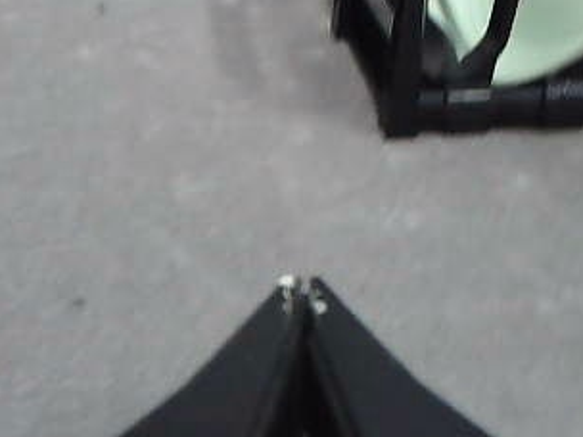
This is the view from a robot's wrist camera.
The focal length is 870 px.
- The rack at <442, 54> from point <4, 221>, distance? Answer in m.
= 0.217
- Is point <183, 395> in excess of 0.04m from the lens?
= yes
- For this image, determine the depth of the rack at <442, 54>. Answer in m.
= 0.420
